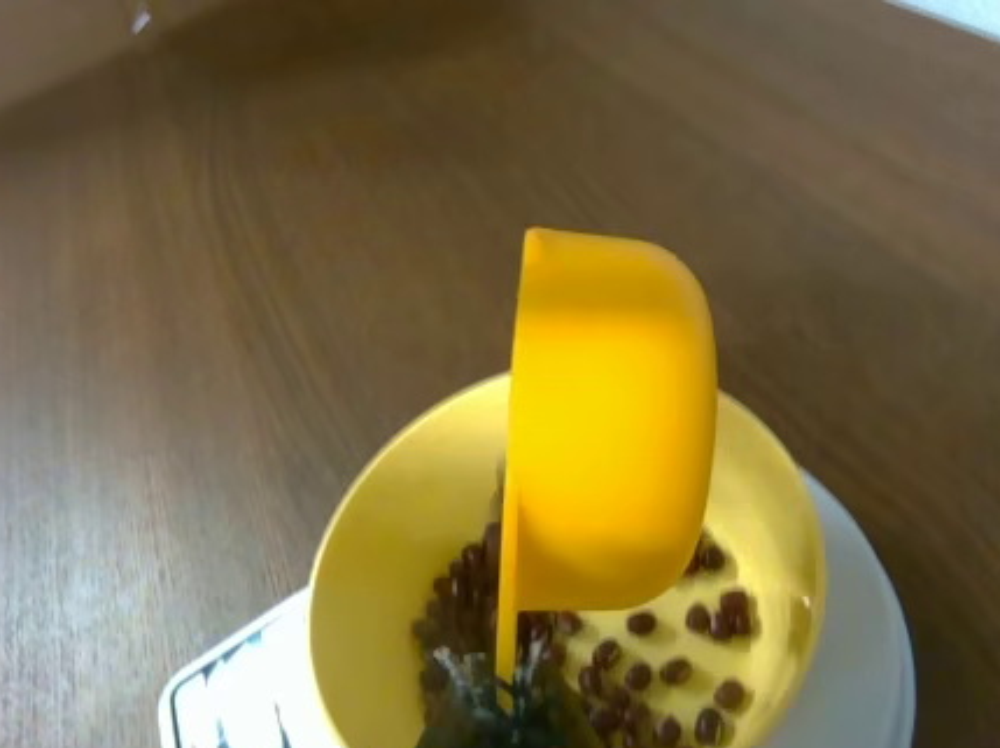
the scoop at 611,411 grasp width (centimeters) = 2.8
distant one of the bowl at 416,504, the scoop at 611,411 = bowl
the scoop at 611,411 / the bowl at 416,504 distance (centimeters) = 12.1
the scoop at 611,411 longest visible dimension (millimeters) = 56
